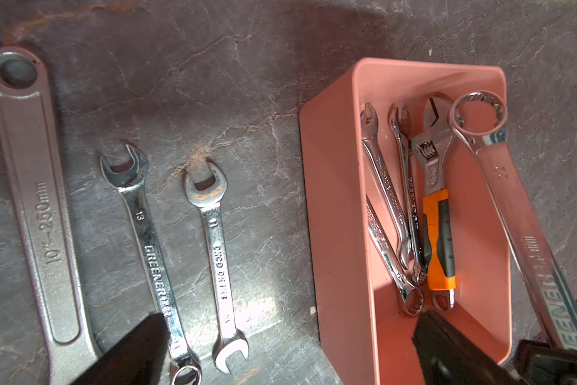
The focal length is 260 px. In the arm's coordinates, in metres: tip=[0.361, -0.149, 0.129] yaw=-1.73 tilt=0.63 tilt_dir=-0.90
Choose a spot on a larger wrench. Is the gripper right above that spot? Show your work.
Larger wrench: at (537, 265)
Where the gripper would land: (226, 246)
Error right in the picture ≈ 0.143 m
Error up in the picture ≈ 0.004 m
Picture right, in the arm's axes = (cos(yaw), sin(yaw)) = (cos(-1.73), sin(-1.73)) = (-0.159, -0.987)
Picture up, in the arm's axes = (-sin(yaw), cos(yaw)) = (0.987, -0.159)
Move = error right × picture right + error up × picture up = 0.143 × (-0.159, -0.987) + 0.004 × (0.987, -0.159) = (-0.019, -0.142) m
Target = tip + move = (0.361, -0.149) + (-0.019, -0.142) = (0.342, -0.291) m
Length of the move = √((-0.019)² + (-0.142)²) = 0.143 m
Lined up (within 0.02 m)? 0.143 ≥ 0.02, so no
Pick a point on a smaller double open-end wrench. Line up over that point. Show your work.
Smaller double open-end wrench: at (206, 199)
Where the gripper would land: (226, 246)
Error right in the picture ≈ -0.015 m
Error up in the picture ≈ 0.034 m
Picture right, in the arm's axes = (cos(yaw), sin(yaw)) = (cos(-1.73), sin(-1.73)) = (-0.159, -0.987)
Picture up, in the arm's axes = (-sin(yaw), cos(yaw)) = (0.987, -0.159)
Move = error right × picture right + error up × picture up = -0.015 × (-0.159, -0.987) + 0.034 × (0.987, -0.159) = (0.036, 0.009) m
Target = tip + move = (0.361, -0.149) + (0.036, 0.009) = (0.397, -0.140) m
Length of the move = √(0.036² + 0.009²) = 0.037 m
Lined up before moving (within 0.02 m)? 0.037 ≥ 0.02, so no
